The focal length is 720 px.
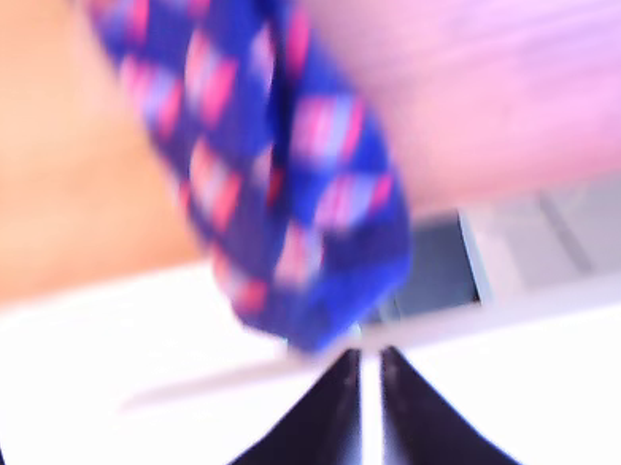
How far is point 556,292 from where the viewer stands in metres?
0.244

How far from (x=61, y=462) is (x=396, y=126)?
182mm

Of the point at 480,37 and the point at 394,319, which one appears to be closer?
the point at 480,37

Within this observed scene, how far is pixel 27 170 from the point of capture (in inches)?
9.16

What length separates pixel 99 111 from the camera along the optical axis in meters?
0.223

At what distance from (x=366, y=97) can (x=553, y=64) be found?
0.187 feet

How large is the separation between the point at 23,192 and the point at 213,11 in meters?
0.099

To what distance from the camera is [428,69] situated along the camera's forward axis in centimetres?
21.3

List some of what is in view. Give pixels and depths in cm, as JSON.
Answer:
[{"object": "blurred diamond sock", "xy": [242, 111], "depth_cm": 18.1}]

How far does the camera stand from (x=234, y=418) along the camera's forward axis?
256 mm

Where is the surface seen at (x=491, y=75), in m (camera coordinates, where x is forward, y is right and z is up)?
(0.213, 0.055, 0.047)

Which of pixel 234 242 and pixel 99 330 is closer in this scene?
pixel 234 242

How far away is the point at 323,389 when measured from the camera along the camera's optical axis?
113mm

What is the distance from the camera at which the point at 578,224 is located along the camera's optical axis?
233 millimetres

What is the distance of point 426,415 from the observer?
0.102 meters

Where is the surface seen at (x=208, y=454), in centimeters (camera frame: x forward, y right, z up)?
(26.2, -3.6, -8.0)

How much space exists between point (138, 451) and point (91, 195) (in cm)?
9.6
